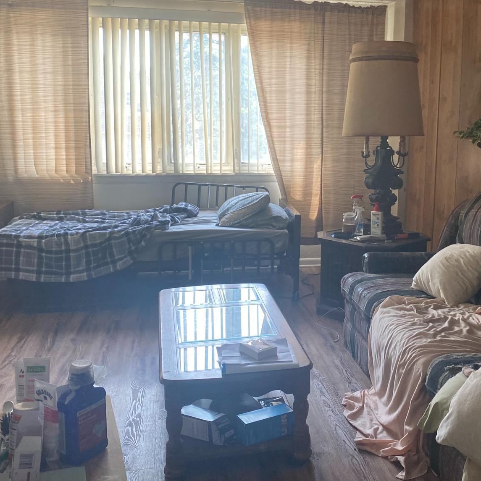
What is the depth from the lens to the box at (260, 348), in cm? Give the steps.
Edge pixels: (239, 350), (277, 350)
True span parallel to the image plane ≈ 15.8 cm
Apparent span = 277 - 239 = 38 px
Focal length ≈ 650 px
Distance = focal length * true span / apparent span = 650 * 15.8 / 38 = 270.3 cm
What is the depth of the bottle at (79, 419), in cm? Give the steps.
Edge pixels: (80, 360), (82, 464)
True span parallel to the image plane ≈ 19.2 cm
Apparent span = sqrt((82 - 80)^2 + (464 - 360)^2) = 104 px
Distance = focal length * true span / apparent span = 650 * 19.2 / 104 = 120.0 cm
